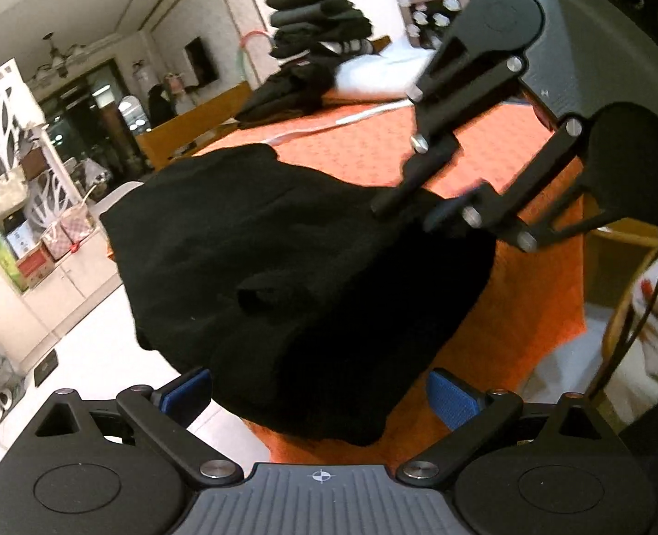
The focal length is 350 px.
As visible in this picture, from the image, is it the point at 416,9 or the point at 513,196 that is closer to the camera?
the point at 513,196

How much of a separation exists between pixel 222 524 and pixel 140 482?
1.8 centimetres

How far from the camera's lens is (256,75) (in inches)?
127.40

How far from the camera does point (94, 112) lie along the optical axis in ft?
12.948

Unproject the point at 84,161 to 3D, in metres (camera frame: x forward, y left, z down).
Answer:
(2.902, 2.591, -1.165)

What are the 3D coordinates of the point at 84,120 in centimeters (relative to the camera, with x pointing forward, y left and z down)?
(385.8, 360.8, -224.7)

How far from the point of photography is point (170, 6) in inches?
129.01

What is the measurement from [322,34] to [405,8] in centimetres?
43.5

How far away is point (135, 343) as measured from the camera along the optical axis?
5.046 ft

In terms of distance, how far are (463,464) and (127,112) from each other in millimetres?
5942

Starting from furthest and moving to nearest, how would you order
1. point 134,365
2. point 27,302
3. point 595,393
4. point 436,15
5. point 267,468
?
point 27,302, point 134,365, point 436,15, point 595,393, point 267,468

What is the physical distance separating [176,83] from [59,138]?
1.923 meters

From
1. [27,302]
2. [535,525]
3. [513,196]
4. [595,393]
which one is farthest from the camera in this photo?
[27,302]

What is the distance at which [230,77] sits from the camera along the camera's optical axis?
11.824 ft

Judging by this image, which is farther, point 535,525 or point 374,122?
point 374,122

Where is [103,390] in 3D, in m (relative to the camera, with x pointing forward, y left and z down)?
(1.332, 1.087, 0.579)

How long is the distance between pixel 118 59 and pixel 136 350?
197.85 inches

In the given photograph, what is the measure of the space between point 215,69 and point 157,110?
146.1 cm

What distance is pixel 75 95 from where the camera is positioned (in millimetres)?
3627

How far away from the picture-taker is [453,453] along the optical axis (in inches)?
2.43

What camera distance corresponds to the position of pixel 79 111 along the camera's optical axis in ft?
12.327

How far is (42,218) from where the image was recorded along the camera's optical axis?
5.920ft
